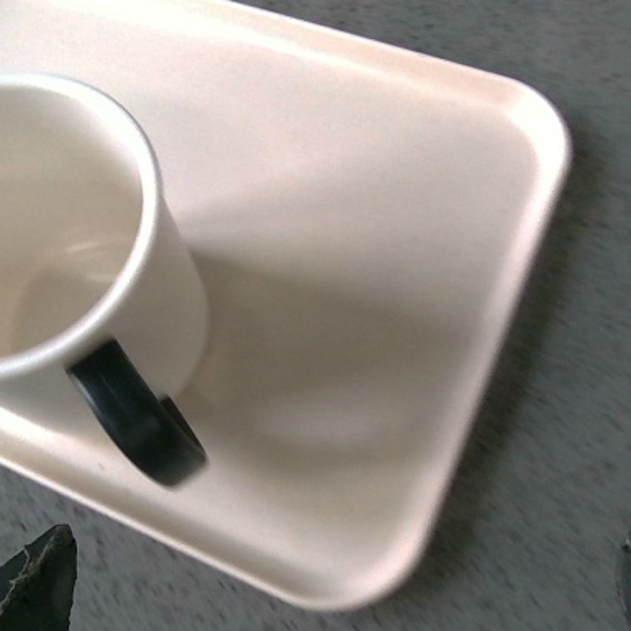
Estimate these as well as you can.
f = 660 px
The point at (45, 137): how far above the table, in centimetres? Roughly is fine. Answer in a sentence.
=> It's 7 cm up.
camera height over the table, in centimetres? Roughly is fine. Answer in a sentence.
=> The camera is at 23 cm.
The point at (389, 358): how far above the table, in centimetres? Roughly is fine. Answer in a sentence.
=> It's 0 cm up.
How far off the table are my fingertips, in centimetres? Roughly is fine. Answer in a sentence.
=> The drop is 13 cm.
